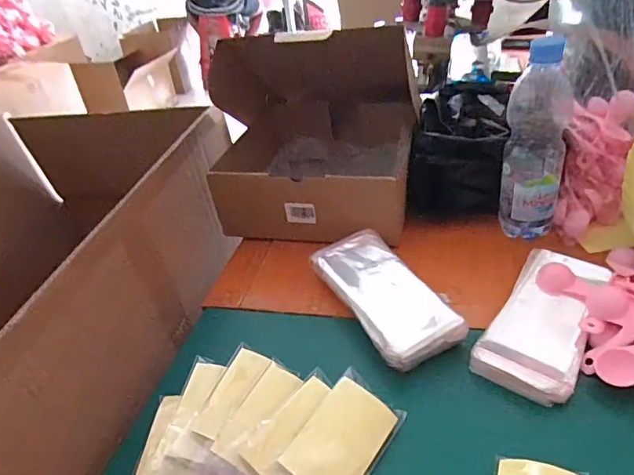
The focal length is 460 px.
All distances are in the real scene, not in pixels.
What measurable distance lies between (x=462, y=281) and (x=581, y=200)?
0.184 m

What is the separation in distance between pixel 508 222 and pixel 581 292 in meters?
0.139

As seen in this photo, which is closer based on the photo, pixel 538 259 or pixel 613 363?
pixel 613 363

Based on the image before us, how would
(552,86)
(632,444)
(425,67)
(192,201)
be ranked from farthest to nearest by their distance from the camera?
(425,67), (192,201), (552,86), (632,444)

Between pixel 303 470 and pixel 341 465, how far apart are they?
0.031 m

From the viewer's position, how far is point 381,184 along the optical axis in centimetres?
61.7

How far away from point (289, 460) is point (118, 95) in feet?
8.892

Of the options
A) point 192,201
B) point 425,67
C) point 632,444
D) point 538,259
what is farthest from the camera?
point 425,67

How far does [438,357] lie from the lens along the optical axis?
45.7 cm

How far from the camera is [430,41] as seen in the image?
75.4 centimetres

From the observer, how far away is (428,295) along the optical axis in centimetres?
47.3

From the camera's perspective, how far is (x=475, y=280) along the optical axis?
563mm

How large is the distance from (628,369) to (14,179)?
0.930m

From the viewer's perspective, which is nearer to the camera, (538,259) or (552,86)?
(552,86)

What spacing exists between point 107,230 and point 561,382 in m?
0.447

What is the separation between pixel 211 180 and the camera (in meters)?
0.634

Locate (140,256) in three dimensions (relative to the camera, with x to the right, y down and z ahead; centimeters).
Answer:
(-19.4, 2.1, 51.8)

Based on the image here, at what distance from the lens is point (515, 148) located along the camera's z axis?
0.520m

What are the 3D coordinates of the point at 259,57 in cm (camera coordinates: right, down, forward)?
(-8.3, -26.1, 67.2)

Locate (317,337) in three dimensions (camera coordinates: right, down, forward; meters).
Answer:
(0.001, 0.111, 0.510)

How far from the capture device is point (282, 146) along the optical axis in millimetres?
767

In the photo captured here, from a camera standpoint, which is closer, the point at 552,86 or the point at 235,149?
the point at 552,86

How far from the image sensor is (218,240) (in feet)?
2.365
